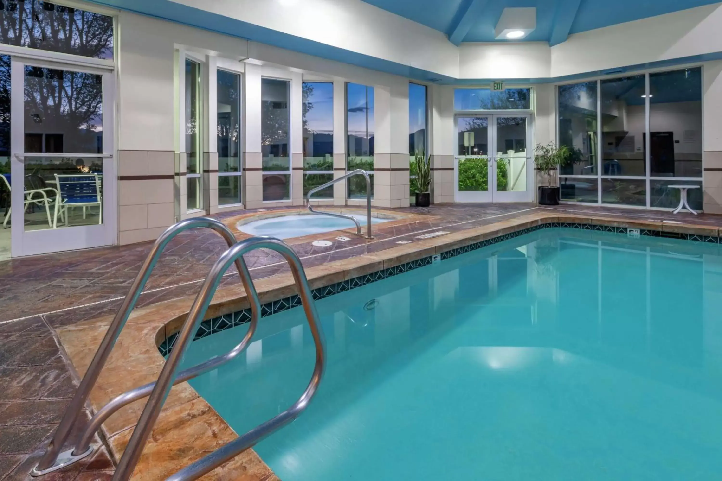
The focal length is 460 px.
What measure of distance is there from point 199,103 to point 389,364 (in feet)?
24.1

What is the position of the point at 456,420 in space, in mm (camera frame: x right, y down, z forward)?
(495, 929, 2398)

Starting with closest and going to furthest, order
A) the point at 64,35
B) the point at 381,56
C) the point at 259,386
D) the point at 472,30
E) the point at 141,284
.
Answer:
1. the point at 141,284
2. the point at 259,386
3. the point at 64,35
4. the point at 381,56
5. the point at 472,30

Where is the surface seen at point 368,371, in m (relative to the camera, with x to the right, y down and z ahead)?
(0.05, 0.84, 2.96)

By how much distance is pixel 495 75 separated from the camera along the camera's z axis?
9.96 m

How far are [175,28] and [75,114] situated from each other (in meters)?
1.65

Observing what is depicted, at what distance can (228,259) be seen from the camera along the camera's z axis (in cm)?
131

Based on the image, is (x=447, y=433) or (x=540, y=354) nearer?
(x=447, y=433)

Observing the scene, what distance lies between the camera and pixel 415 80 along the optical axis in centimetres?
1037

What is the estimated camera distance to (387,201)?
32.2 ft

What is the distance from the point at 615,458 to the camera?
6.79 ft

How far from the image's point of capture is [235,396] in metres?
2.62

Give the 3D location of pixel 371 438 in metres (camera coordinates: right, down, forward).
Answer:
(0.05, 0.95, 2.23)

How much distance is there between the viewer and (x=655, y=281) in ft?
16.4

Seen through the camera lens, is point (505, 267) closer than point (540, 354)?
No

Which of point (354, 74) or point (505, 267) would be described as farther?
point (354, 74)

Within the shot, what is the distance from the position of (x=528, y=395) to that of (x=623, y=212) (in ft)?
25.2

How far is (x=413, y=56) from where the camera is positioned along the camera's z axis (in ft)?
28.5

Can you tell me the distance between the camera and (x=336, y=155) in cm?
1091

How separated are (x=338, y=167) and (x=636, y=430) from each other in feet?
30.4

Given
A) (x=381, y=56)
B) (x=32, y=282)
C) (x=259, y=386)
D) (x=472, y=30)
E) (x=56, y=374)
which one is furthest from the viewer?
(x=472, y=30)

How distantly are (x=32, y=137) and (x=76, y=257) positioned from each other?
135 centimetres

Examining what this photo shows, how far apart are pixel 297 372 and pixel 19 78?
440cm
